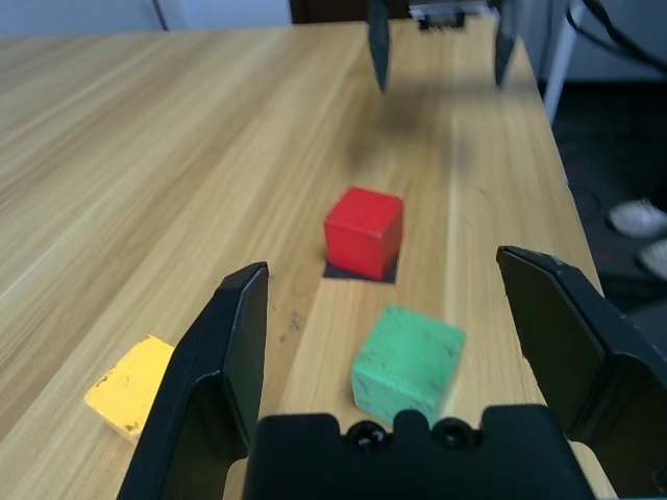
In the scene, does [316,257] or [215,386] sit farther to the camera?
[316,257]

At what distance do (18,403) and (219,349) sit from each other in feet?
0.725

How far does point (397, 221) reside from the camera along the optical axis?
26.6 cm

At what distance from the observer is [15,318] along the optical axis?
27.3 cm

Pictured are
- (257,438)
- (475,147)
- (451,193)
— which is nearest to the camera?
(257,438)

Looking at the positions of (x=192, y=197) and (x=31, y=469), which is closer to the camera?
(x=31, y=469)

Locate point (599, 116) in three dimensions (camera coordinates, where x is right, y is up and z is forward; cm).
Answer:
(118.1, 61.0, 183.7)

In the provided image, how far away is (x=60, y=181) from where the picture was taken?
0.400m

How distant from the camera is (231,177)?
1.236 ft

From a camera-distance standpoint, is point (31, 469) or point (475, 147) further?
point (475, 147)

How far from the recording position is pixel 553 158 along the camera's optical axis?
352 mm

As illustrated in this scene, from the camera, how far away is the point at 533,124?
15.60 inches

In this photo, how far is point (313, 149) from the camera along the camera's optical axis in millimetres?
400

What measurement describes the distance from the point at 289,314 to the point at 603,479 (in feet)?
0.570

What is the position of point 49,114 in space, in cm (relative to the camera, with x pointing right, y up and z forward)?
(-37.1, 17.8, 52.7)

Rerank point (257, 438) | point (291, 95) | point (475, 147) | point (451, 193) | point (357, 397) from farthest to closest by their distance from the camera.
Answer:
point (291, 95)
point (475, 147)
point (451, 193)
point (357, 397)
point (257, 438)

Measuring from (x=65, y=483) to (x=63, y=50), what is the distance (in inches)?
31.34

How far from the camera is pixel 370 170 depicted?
1.196ft

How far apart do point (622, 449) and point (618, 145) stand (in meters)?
1.986

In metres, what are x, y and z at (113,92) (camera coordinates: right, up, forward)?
(-0.307, 0.220, 0.560)

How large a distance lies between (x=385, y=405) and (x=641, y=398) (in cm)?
12.7

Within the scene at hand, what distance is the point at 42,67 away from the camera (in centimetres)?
66.8

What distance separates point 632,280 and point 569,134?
835 mm
